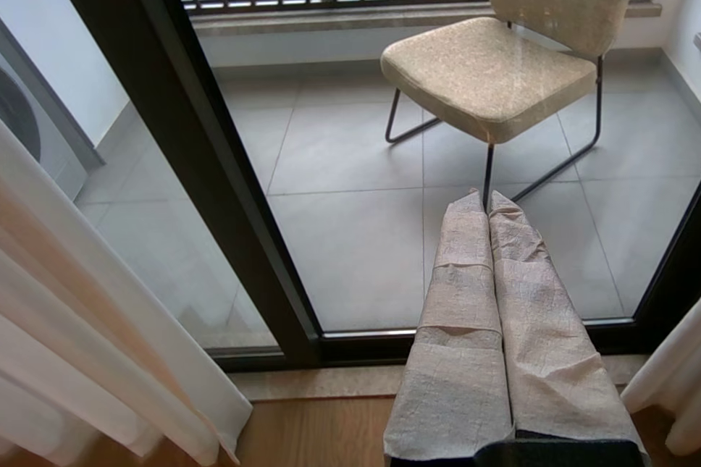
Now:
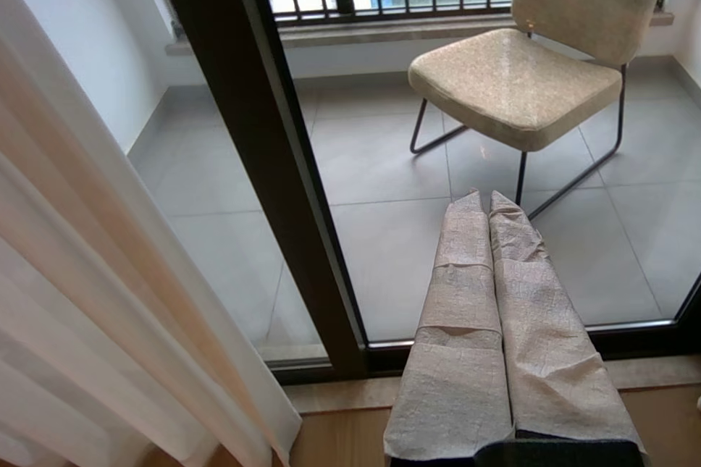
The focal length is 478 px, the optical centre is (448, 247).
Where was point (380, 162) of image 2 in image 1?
[356, 151]
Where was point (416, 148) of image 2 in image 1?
[391, 137]
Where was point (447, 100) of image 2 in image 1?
[416, 89]
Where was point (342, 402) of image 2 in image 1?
[293, 391]
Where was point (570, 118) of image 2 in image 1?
[537, 110]
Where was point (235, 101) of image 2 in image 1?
[149, 86]
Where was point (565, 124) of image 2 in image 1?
[532, 117]
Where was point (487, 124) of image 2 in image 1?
[453, 115]
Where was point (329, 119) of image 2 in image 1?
[309, 106]
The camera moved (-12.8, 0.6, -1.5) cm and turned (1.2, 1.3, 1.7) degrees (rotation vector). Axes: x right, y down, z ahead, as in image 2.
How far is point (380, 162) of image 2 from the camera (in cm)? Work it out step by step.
Match in image 1: (356, 151)
Lens distortion: small
Without the rotation = (356, 151) rotated by (-1.2, -1.3, -1.7) degrees = (342, 164)
Parallax in x = 342 - 380 = -38 px
Pixels from centre = 342 - 448 = -106 px
Depth = (focal length · move right - pixels from centre · move ahead) / parallax = (478 · (-12.8) - (-106) · (-1.5)) / (-38) = (-6118.4 - 159) / (-38) = -6277.4 / (-38) = 165.2 cm
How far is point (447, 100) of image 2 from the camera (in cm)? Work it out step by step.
Match in image 1: (416, 89)
Lens distortion: small
Without the rotation = (416, 89) rotated by (-1.2, -1.3, -1.7) degrees = (401, 101)
Parallax in x = 401 - 447 = -46 px
Pixels from centre = 401 - 448 = -47 px
Depth = (focal length · move right - pixels from centre · move ahead) / parallax = (478 · (-12.8) - (-47) · (-1.5)) / (-46) = (-6118.4 - 70.5) / (-46) = -6188.9 / (-46) = 134.5 cm
